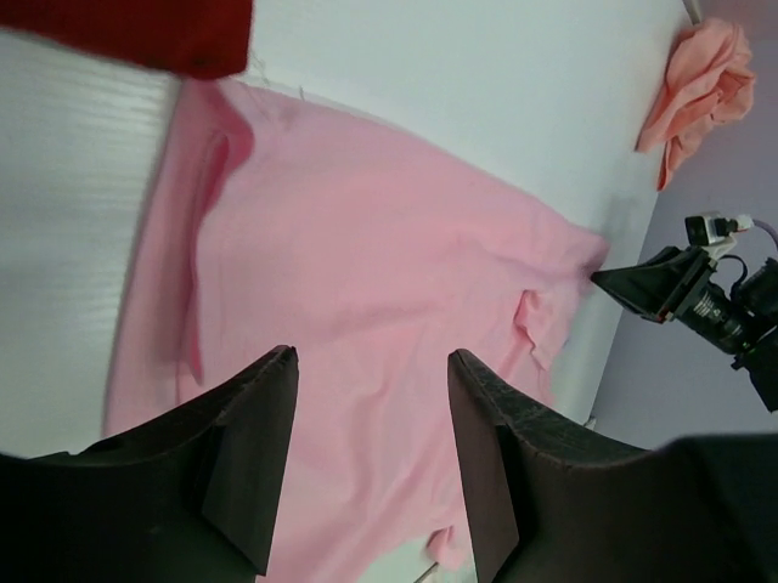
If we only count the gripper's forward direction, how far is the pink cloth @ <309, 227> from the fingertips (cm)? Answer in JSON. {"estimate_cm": 10.2}
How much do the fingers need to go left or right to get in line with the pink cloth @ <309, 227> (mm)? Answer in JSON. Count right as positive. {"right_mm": -37}
